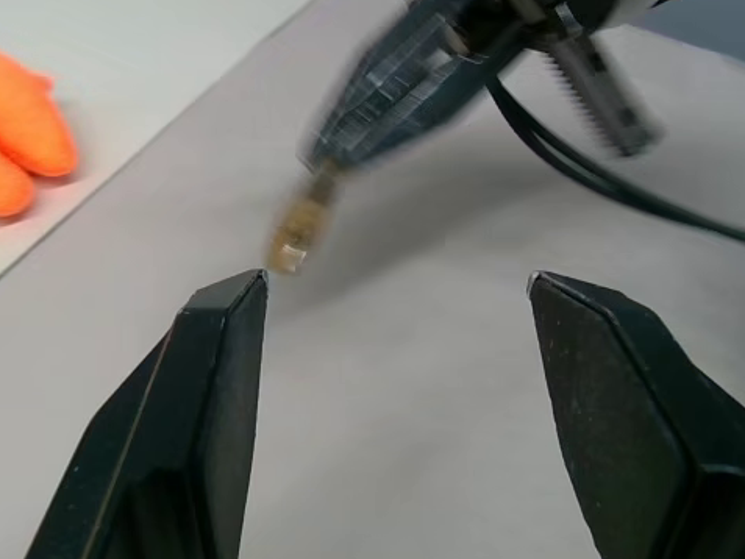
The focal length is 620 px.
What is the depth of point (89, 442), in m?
0.065
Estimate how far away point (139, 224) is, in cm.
28.5
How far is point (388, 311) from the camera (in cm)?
27.3
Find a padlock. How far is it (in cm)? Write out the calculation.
Pixel: (299, 230)
Endpoints: (275, 271), (333, 164)
Apparent size = √((333 − 275)² + (271 − 164)²) = 122 px
Actual size ≈ 3.2 cm
Distance = focal length × actual size ÷ apparent size = 620 × 3.2 ÷ 122 = 16.3 cm
